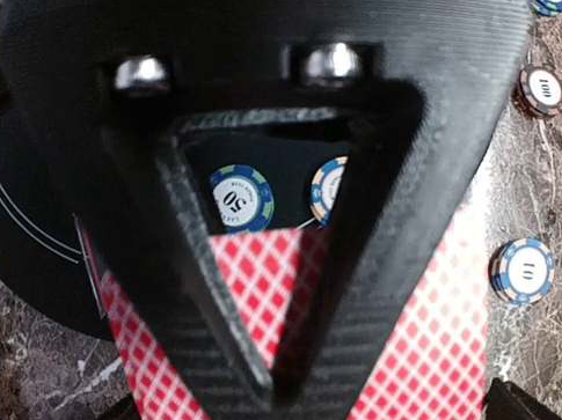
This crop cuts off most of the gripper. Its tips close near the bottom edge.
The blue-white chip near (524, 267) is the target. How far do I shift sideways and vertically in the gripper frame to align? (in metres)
right 0.123 metres / down 0.036 metres
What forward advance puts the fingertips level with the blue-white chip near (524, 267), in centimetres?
approx. 11.9 centimetres
